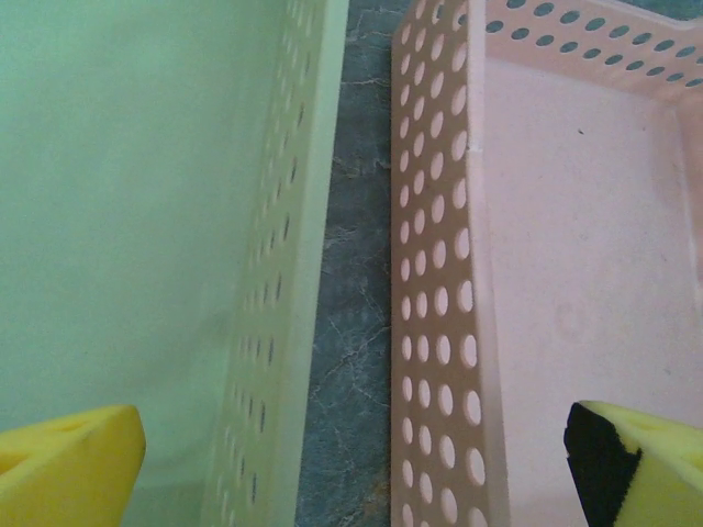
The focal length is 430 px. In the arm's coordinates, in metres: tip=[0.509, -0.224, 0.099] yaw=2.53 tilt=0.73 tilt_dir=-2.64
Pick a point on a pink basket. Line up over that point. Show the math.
Pink basket: pixel (547, 176)
Where the gripper would land: (281, 393)
Offset right in the picture ≈ 0.133 m
Offset up in the picture ≈ 0.102 m
Picture right, in the arm's axes = (cos(yaw), sin(yaw)) = (cos(2.53), sin(2.53)) = (-0.819, 0.574)
Picture up, in the arm's axes = (-sin(yaw), cos(yaw)) = (-0.574, -0.819)
Move = offset right × picture right + offset up × picture up = 0.133 × (-0.819, 0.574) + 0.102 × (-0.574, -0.819) = (-0.167, -0.007) m
New position = tip + move = (0.509, -0.224) + (-0.167, -0.007) = (0.342, -0.231) m
Distance to move = √((-0.167)² + (-0.007)²) = 0.167 m
Already lined up (within 0.02 m)? 0.167 ≥ 0.02, so no
